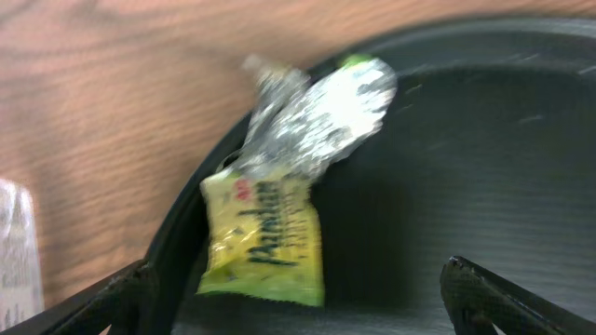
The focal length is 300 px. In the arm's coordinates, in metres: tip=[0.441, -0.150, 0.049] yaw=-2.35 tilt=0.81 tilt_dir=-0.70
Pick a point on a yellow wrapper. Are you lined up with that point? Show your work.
Yellow wrapper: pixel (264, 218)
Where the gripper would land, going straight down: (304, 275)
Gap right in the image ≈ -0.018 m
Gap up in the image ≈ 0.023 m
Image right, in the arm's axes = (cos(yaw), sin(yaw)) = (cos(-2.35), sin(-2.35)) = (-0.703, -0.711)
Image up, in the arm's axes = (-sin(yaw), cos(yaw)) = (0.711, -0.703)
Move = gap right × image right + gap up × image up = -0.018 × (-0.703, -0.711) + 0.023 × (0.711, -0.703) = (0.029, -0.003) m
New position = tip + move = (0.441, -0.150) + (0.029, -0.003) = (0.470, -0.153) m
Distance to move = √(0.029² + (-0.003)²) = 0.029 m
Lined up (within 0.02 m)? 0.029 ≥ 0.02, so no
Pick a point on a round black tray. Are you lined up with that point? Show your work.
Round black tray: pixel (467, 184)
Where the gripper would land, going straight down: (304, 275)
Gap right in the image ≈ 0.081 m
Gap up in the image ≈ 0.043 m
Image right, in the arm's axes = (cos(yaw), sin(yaw)) = (cos(-2.35), sin(-2.35)) = (-0.703, -0.711)
Image up, in the arm's axes = (-sin(yaw), cos(yaw)) = (0.711, -0.703)
Move = gap right × image right + gap up × image up = 0.081 × (-0.703, -0.711) + 0.043 × (0.711, -0.703) = (-0.026, -0.088) m
New position = tip + move = (0.441, -0.150) + (-0.026, -0.088) = (0.415, -0.238) m
Distance to move = √((-0.026)² + (-0.088)²) = 0.092 m
Lined up (within 0.02 m)? 0.092 ≥ 0.02, so no
